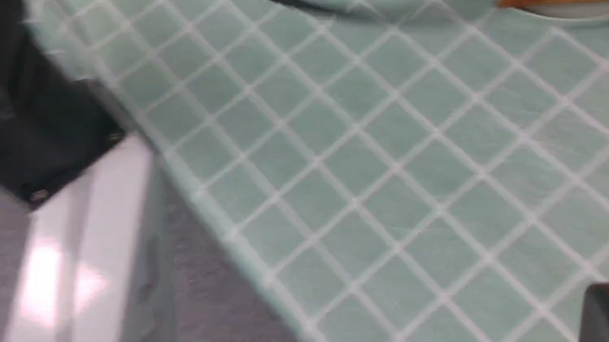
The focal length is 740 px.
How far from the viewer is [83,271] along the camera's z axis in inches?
24.10

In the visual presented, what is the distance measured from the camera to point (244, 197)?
573mm

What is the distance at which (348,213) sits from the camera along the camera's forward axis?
0.539 metres

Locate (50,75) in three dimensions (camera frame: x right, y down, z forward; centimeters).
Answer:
(-19.4, -7.3, 57.6)

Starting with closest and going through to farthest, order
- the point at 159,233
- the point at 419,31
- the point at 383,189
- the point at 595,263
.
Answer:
the point at 595,263
the point at 383,189
the point at 419,31
the point at 159,233

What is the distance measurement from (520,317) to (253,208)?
0.701 ft

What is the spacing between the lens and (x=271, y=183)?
22.51 inches

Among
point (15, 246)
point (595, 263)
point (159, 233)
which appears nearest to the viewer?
point (595, 263)

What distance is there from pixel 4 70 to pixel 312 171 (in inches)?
9.00

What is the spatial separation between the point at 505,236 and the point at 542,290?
0.044 metres

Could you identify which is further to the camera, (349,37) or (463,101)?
(349,37)

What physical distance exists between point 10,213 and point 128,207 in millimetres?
1296

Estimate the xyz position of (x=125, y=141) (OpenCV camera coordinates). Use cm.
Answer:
(-15.1, -2.5, 63.2)

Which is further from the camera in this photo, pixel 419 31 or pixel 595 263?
pixel 419 31

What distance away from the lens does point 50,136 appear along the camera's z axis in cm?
58.7

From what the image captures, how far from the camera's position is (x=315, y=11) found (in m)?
0.635

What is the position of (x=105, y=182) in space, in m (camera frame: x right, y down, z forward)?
(-0.165, 0.009, 0.622)

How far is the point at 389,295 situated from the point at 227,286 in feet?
3.438

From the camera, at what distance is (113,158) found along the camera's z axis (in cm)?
62.9

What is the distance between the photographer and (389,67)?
58.5 centimetres

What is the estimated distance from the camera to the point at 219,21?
665 millimetres

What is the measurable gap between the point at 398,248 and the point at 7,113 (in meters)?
0.296

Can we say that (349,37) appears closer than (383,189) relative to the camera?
No
